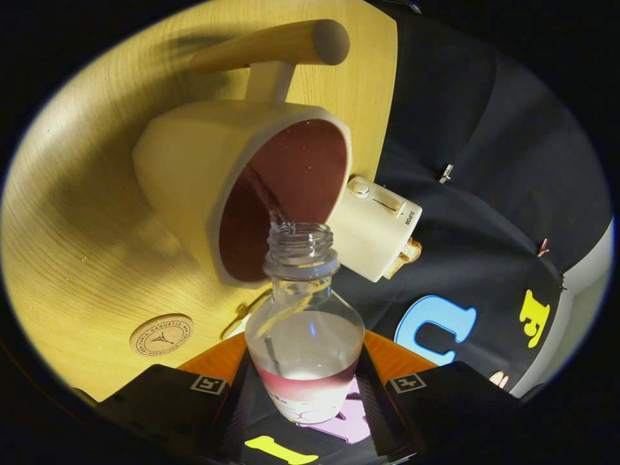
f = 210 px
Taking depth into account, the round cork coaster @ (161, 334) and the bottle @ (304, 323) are 0.21 metres apart.
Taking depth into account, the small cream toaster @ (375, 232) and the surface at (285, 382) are 0.30 metres apart.
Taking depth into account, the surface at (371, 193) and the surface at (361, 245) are 0.11 metres apart.
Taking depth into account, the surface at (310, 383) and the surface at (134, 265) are 0.16 metres apart.
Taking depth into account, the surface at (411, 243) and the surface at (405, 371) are 0.36 metres apart.
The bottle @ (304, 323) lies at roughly 0.09 metres from the camera.
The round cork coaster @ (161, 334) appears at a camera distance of 0.17 metres.
